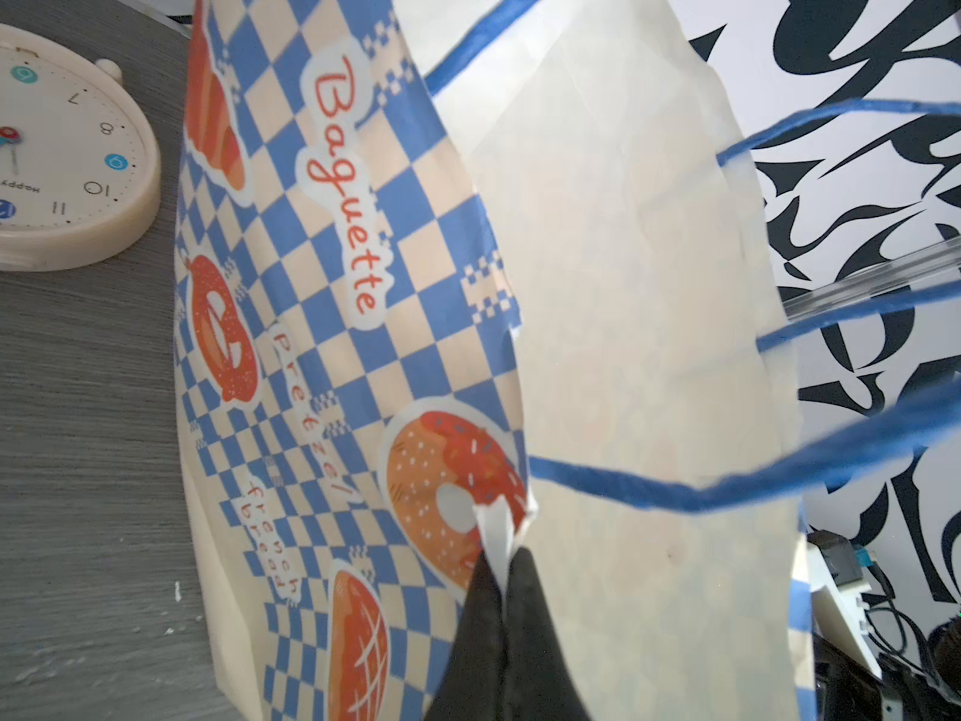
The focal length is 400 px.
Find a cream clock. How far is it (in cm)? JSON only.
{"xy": [35, 161], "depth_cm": 22.2}
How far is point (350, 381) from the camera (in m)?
0.110
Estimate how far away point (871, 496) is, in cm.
67.7
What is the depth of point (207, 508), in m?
0.183
